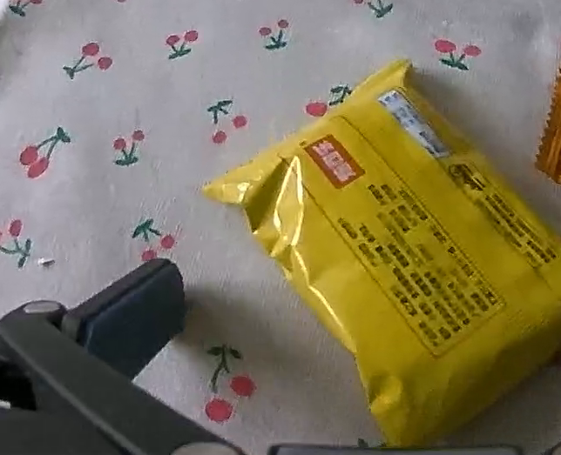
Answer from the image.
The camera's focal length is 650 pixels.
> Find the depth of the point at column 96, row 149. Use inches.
Close to 7.2 inches.
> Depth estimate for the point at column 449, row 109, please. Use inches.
It's about 6.7 inches away.
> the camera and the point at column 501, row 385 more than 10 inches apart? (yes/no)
No
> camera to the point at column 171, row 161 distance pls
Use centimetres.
Its depth is about 17.8 centimetres.
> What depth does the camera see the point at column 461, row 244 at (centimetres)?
Looks like 13.2 centimetres.
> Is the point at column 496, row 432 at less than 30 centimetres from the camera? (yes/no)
Yes
